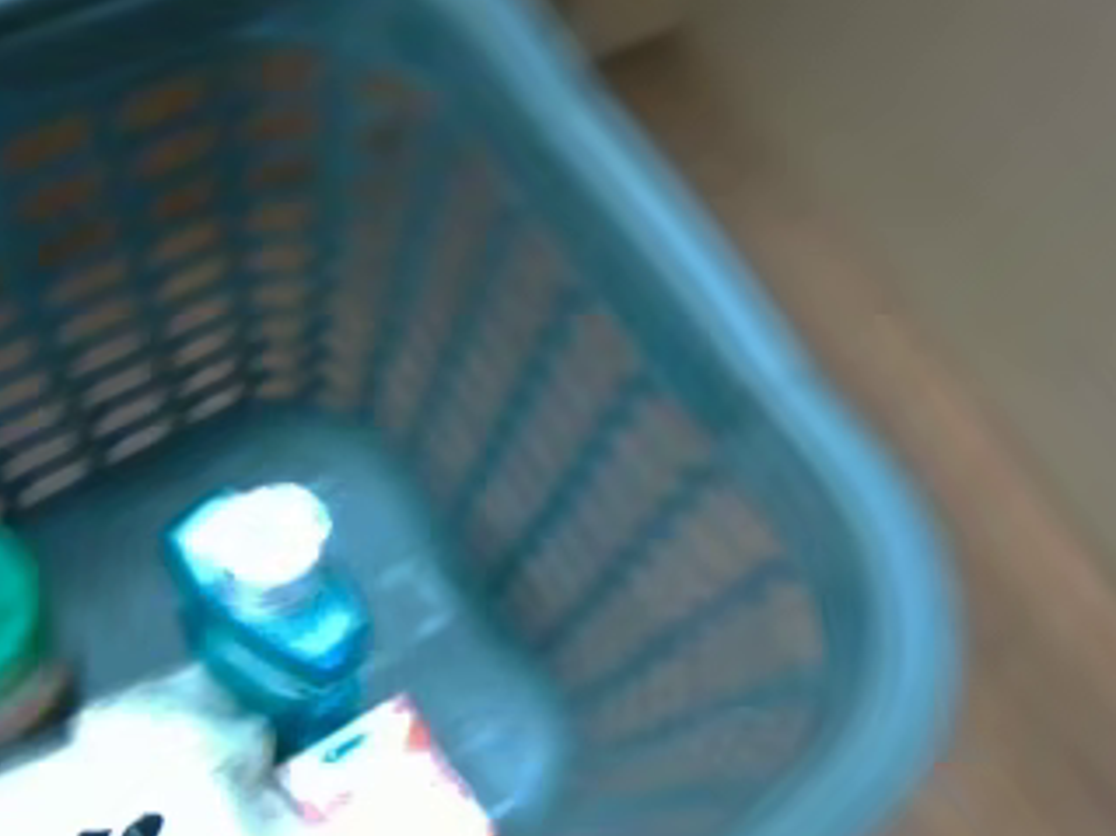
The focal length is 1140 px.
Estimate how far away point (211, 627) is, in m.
0.39
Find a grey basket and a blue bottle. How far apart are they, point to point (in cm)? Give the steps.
Grey basket: pixel (169, 204), depth: about 37.4 cm
Blue bottle: pixel (271, 599), depth: about 36.8 cm
Gap across the image: about 13.5 cm
Depth gap = 37.4 - 36.8 = 0.6 cm
Distance = sqrt(gap across the image^2 + depth gap^2) = sqrt(13.5^2 + 0.6^2) = 13.5 cm
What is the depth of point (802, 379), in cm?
32.4
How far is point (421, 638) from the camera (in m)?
0.50
